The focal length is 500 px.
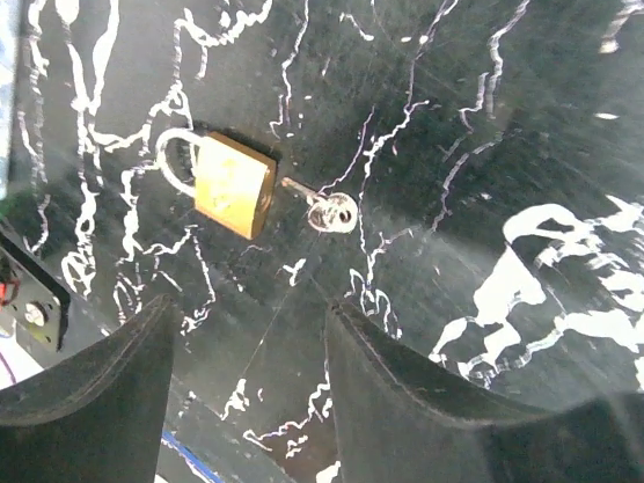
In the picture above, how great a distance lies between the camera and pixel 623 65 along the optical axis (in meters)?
0.139

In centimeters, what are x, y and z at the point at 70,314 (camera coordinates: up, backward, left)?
(-5.3, -33.9, 18.0)

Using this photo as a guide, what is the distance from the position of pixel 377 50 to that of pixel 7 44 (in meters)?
0.195

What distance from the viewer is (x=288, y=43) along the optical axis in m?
0.176

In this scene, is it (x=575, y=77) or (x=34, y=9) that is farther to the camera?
(x=34, y=9)

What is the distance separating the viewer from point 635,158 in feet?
0.480

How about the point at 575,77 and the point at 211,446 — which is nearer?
the point at 575,77

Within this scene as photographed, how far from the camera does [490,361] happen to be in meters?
0.195

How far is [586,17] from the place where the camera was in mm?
138

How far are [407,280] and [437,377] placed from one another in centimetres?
10.7

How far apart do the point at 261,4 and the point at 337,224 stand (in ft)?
0.277

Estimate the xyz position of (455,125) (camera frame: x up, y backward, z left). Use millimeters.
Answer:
(36, -163, -41)

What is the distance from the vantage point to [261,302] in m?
0.239

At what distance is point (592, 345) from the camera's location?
175 mm

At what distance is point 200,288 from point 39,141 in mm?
129

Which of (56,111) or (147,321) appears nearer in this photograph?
(147,321)

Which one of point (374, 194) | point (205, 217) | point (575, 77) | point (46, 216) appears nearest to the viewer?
point (575, 77)

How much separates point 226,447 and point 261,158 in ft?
0.672

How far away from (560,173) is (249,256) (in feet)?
0.423

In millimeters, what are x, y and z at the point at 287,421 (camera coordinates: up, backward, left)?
(-96, -268, 19)

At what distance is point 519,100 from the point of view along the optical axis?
153 millimetres

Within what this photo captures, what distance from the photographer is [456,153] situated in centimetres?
16.7

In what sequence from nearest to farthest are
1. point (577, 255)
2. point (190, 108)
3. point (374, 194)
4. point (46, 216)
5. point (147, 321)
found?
point (147, 321) < point (577, 255) < point (374, 194) < point (190, 108) < point (46, 216)
